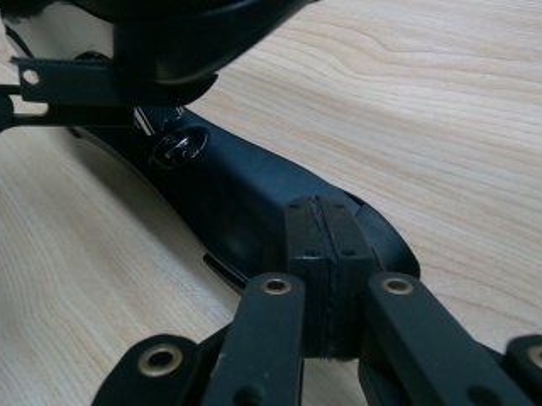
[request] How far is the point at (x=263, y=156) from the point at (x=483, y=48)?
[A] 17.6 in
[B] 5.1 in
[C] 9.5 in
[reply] [B]
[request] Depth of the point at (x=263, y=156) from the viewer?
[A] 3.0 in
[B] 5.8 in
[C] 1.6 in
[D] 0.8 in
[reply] [B]
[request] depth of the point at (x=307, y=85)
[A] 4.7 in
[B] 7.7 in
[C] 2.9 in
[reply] [B]
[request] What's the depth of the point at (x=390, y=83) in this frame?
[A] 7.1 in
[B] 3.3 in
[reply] [A]
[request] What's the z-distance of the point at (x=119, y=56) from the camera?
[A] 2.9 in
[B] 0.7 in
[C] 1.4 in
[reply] [A]
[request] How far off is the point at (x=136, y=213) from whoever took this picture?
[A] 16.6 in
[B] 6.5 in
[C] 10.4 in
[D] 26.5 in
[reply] [B]
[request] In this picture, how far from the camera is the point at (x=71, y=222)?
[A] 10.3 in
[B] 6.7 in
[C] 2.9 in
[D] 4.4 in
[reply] [B]
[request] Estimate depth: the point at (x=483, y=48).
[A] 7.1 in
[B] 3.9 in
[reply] [A]
